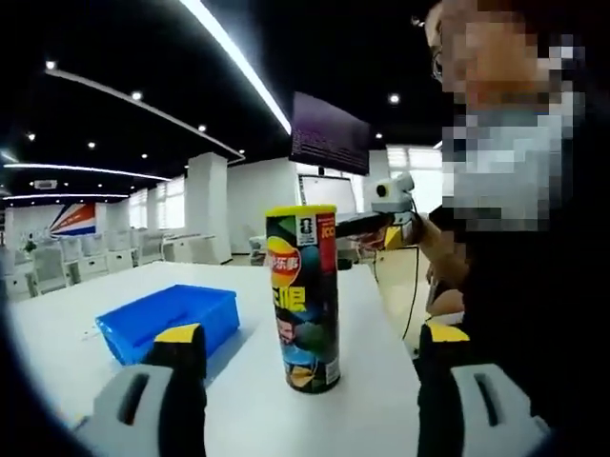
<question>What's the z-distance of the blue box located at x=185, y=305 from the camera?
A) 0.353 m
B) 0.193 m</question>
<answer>A</answer>
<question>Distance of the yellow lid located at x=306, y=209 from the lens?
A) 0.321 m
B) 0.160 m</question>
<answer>B</answer>
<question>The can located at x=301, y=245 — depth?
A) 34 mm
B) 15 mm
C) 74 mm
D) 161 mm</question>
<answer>D</answer>
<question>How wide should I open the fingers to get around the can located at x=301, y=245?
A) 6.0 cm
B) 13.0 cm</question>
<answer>A</answer>
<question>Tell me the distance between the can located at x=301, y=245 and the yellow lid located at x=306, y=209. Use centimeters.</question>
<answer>2.8 cm</answer>
